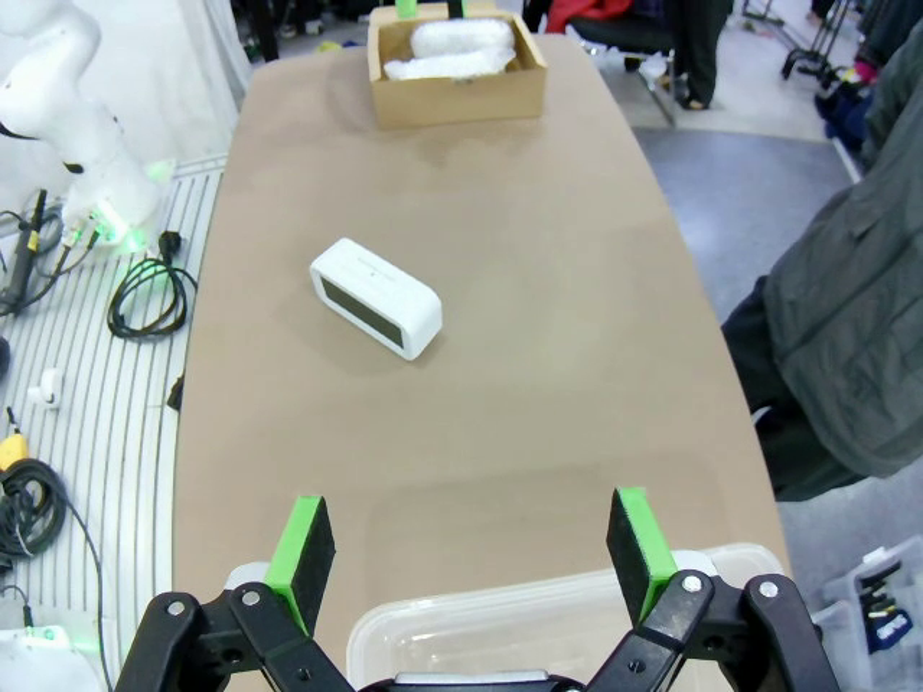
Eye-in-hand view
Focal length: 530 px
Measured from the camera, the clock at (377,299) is 48.2 centimetres away.
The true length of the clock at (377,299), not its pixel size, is 14.0 centimetres.
